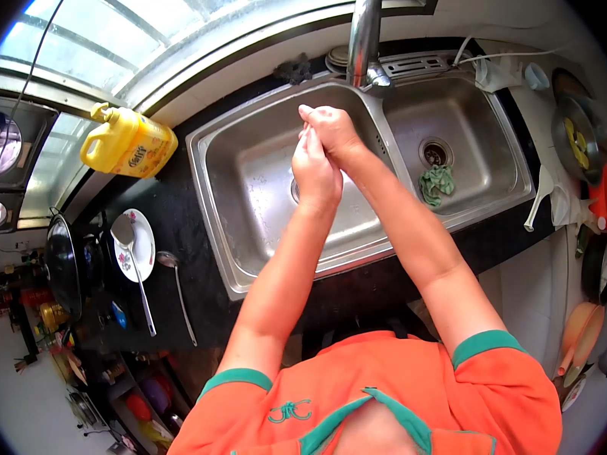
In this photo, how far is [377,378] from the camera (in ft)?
0.617

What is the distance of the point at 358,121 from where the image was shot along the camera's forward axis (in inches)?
22.14

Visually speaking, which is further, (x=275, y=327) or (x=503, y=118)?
(x=503, y=118)

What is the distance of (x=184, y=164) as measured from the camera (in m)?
0.516

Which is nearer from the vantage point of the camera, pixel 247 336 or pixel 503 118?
pixel 247 336

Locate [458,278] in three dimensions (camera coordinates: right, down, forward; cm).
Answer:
(17.8, 5.7, 22.1)

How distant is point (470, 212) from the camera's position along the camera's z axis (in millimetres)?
434

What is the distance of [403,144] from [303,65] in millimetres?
339

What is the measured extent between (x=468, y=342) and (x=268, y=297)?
237mm

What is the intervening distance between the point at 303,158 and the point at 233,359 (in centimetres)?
27.1

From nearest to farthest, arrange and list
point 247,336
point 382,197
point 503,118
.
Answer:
1. point 247,336
2. point 382,197
3. point 503,118

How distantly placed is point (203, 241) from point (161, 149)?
249 millimetres

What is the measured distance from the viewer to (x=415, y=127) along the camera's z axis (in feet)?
1.851

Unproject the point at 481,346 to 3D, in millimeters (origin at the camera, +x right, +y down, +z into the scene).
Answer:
(165, 107, 147)

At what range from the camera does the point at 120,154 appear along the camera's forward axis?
362 mm

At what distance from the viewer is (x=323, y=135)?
0.982 feet

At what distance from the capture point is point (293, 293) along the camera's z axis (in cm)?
29.3

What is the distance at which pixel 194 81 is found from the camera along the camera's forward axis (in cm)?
40.1

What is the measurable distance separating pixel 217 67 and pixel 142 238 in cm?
47.2

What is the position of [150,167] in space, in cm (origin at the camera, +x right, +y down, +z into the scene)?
(-37.8, -15.4, 47.6)

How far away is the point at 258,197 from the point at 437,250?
1.780ft

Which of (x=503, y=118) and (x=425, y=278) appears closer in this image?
(x=425, y=278)

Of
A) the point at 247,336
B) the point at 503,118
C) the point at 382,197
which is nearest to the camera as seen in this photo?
the point at 247,336
